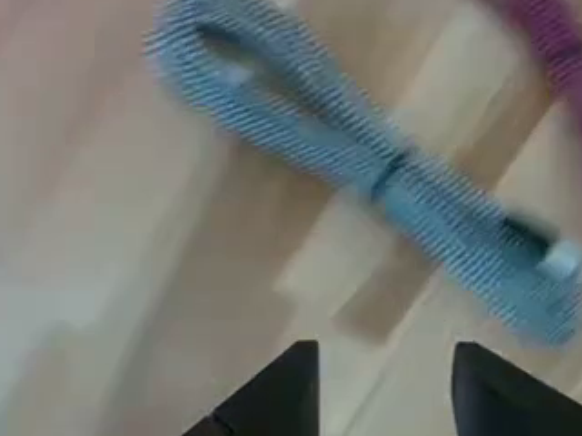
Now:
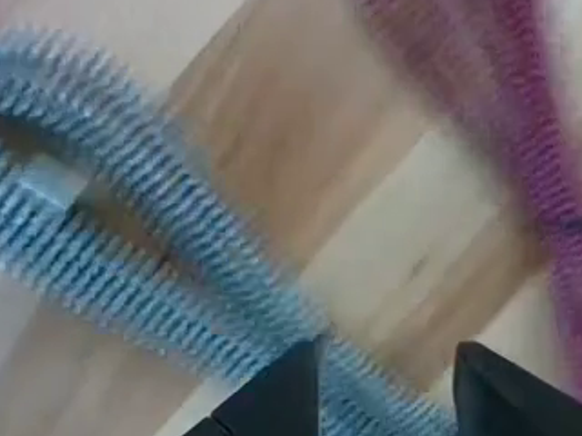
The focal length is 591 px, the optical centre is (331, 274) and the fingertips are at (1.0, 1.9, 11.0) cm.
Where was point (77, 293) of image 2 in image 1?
[256, 133]
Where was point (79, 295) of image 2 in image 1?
[257, 134]
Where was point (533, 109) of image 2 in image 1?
out of view
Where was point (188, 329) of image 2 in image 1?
[326, 149]
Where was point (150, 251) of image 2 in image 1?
[296, 104]
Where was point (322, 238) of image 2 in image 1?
[402, 87]
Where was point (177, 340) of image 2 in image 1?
[317, 162]
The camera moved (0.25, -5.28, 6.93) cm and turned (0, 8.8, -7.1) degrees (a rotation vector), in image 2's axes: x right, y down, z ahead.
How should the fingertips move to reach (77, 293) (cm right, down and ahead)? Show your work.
In image 1: (256, 133)
Lens distortion: small
With the camera's turn undone = (256, 133) rotated by (0, -8.8, 7.1) degrees = (180, 115)
Parallax in y = 115 - 293 = -178 px
Pixels from centre = 115 - 274 = -159 px
Depth = (focal length × move down - pixels from centre × move ahead) / parallax = (591 × (-5.28) - (-159) × 6.93) / (-178) = (-3120.48 - (-1101.87)) / (-178) = -2018.61 / (-178) = 11.3 cm
Right of the camera = (x - centre x) × depth / focal length = (77 - 331) × 11.3 / 591 = -4.9 cm
Down from the camera = (y - centre y) × depth / focal length = (293 - 274) × 11.3 / 591 = 0.4 cm
Offset = (right, down, depth) - fingertips = (-4.9, 0.4, 11.3) - (1.0, 1.9, 11.0) = (-5.9, -1.5, 0.3) cm
If I closed now, would that point be between the fingertips? no
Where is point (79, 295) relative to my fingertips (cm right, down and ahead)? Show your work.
In image 1: (257, 134)
Lens distortion: small
With the camera's turn undone = (257, 134) rotated by (0, -8.8, 7.1) degrees = (181, 116)
Parallax in y = 116 - 295 = -179 px
Pixels from centre = 116 - 274 = -158 px
Depth = (focal length × move down - pixels from centre × move ahead) / parallax = (591 × (-5.28) - (-158) × 6.93) / (-179) = (-3120.48 - (-1094.94)) / (-179) = -2025.54 / (-179) = 11.3 cm
Right of the camera = (x - centre x) × depth / focal length = (79 - 331) × 11.3 / 591 = -4.8 cm
Down from the camera = (y - centre y) × depth / focal length = (295 - 274) × 11.3 / 591 = 0.4 cm
Offset = (right, down, depth) - fingertips = (-4.8, 0.4, 11.3) - (1.0, 1.9, 11.0) = (-5.8, -1.5, 0.3) cm
If I closed now, would that point be between the fingertips? no
